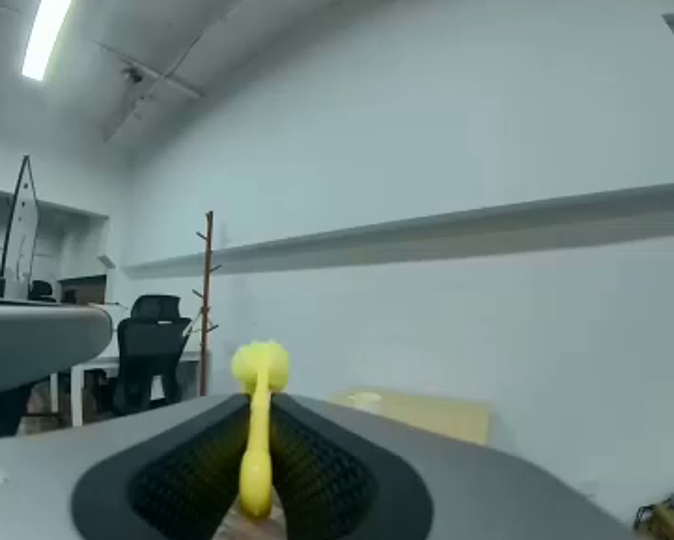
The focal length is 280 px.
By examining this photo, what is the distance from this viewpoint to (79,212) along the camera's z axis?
8.026 ft

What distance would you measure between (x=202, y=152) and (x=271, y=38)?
108.8 cm

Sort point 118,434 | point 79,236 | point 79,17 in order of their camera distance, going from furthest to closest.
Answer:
point 79,236
point 79,17
point 118,434

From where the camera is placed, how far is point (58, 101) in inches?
75.54

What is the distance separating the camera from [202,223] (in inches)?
75.94

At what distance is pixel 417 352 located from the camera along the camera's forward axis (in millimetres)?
1277

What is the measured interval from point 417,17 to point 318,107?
2.472 ft

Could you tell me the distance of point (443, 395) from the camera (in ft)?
3.940

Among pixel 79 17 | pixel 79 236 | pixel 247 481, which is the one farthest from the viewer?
pixel 79 236

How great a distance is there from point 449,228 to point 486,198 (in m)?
0.232

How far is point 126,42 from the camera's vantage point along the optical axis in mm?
1568

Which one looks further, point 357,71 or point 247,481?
point 357,71

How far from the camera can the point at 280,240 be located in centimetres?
153.9

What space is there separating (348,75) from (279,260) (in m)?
1.164

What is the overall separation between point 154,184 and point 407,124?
256.7cm

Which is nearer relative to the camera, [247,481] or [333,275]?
[247,481]

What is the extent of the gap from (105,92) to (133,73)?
102.7cm

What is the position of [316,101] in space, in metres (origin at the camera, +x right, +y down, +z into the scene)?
(-0.082, -0.987, 1.518)

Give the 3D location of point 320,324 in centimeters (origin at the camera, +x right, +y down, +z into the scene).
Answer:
(-8.5, 29.4, 152.9)

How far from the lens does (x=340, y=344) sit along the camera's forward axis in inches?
57.42

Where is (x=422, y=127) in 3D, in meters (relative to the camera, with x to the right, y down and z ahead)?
(0.407, -0.622, 1.207)

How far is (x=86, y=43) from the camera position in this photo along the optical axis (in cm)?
141.8

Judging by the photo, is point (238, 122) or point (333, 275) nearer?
point (333, 275)
